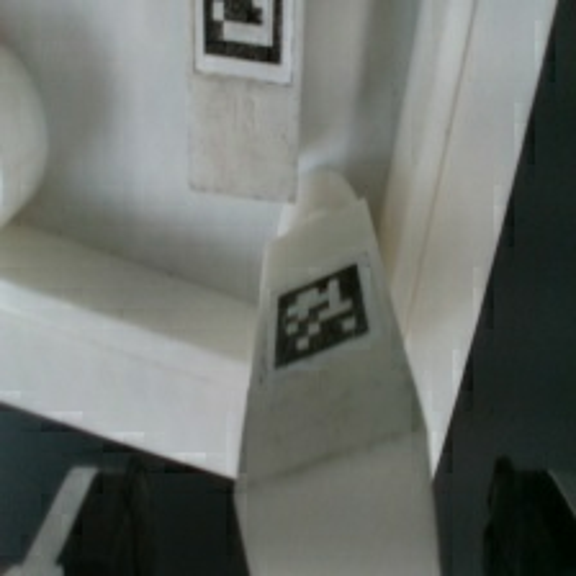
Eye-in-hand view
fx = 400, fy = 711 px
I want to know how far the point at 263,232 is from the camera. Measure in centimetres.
14.9
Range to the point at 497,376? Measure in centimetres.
16.5
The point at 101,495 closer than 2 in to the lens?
No
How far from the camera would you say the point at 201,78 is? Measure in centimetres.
10.6
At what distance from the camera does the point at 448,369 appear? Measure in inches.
5.2
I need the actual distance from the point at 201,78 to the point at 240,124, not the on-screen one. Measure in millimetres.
12
